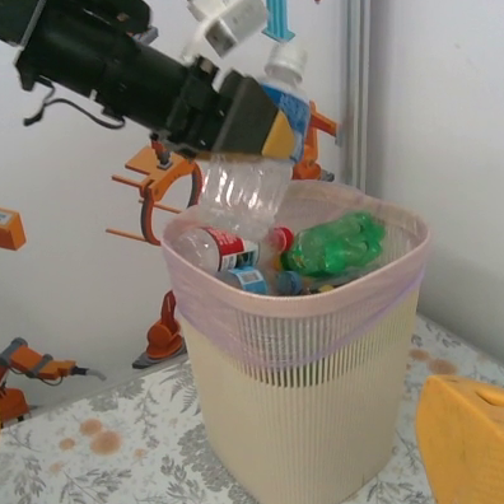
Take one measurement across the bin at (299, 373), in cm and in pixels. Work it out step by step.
Real size ~ 24.8 cm
Opposite edges: (194, 376), (414, 323)
Size in the image = sqrt((414 - 194)**2 + (376 - 323)**2) = 226 px
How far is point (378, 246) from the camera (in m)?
0.563
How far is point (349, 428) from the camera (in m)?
0.495
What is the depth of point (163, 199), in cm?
80.1
